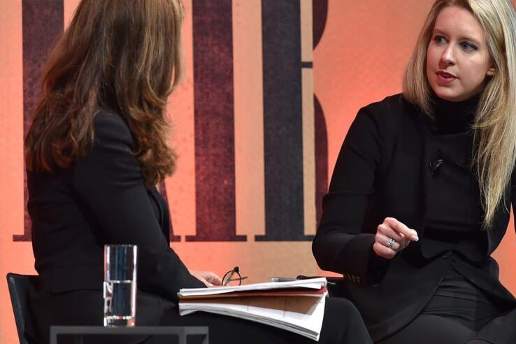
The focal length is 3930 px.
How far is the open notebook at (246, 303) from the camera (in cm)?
718.5
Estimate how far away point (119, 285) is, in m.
7.101
